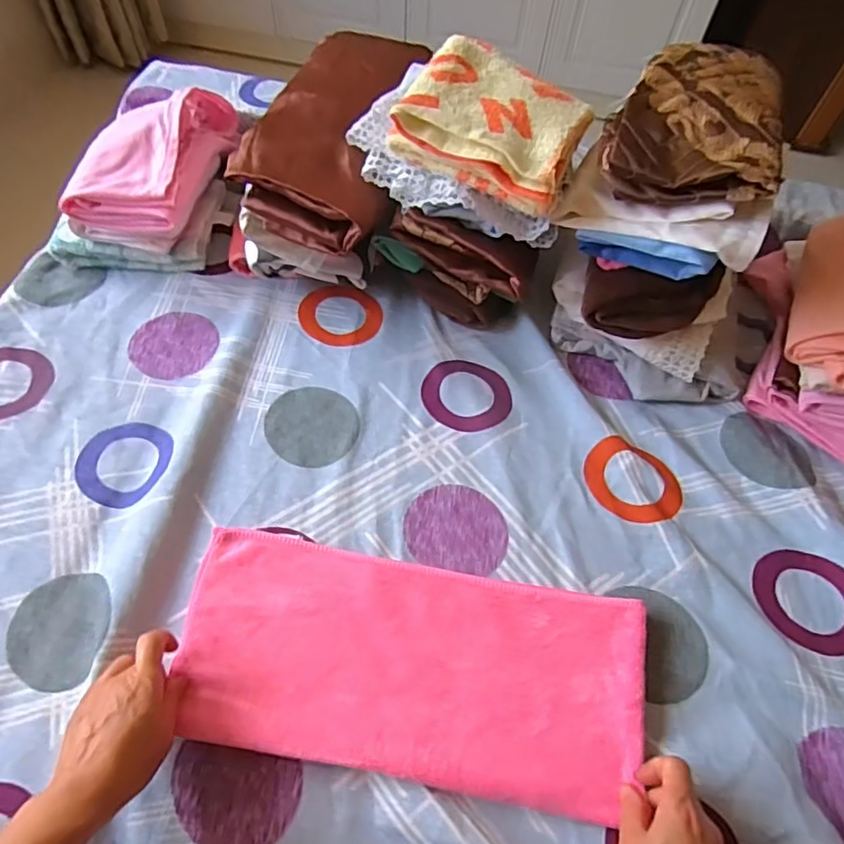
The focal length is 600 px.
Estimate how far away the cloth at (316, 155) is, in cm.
62.4
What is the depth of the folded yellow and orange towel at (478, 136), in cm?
54.8
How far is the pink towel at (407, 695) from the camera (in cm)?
47.4
